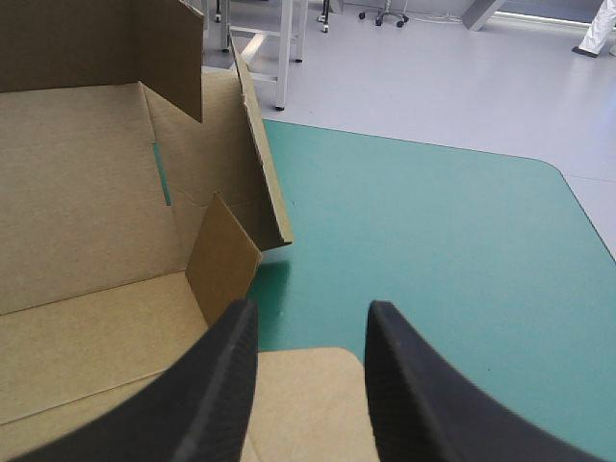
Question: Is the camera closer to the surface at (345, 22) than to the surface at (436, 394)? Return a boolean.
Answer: false

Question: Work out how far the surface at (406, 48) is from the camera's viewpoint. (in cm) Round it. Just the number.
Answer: 353

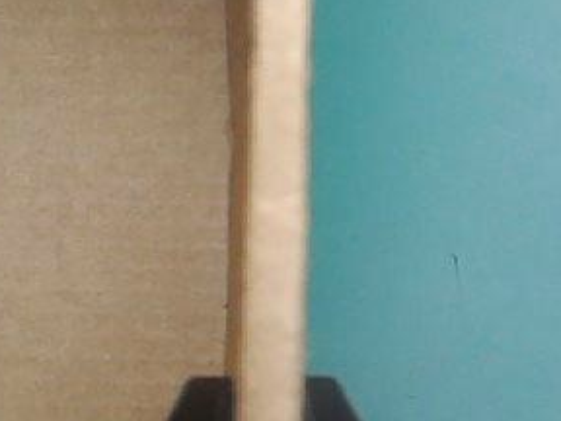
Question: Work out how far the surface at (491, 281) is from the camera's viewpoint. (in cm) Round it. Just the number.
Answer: 41

